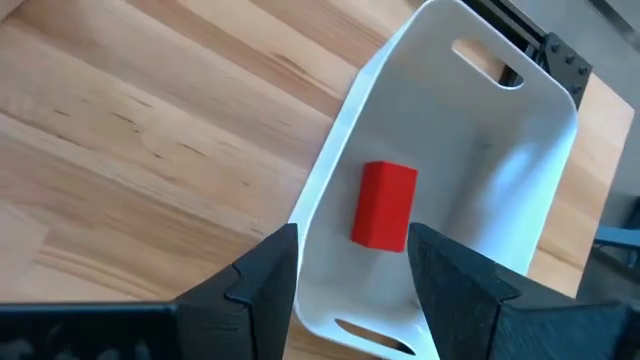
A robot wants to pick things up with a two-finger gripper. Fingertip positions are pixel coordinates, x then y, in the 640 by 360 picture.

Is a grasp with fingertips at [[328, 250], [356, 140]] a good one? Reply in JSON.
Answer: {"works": false, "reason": "slips"}

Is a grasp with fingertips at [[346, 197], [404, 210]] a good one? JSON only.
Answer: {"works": true}

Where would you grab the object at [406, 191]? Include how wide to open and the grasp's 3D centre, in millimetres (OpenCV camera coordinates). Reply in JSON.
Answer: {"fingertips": [[369, 255], [388, 155]], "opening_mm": 79, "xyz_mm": [40, 19, 251]}

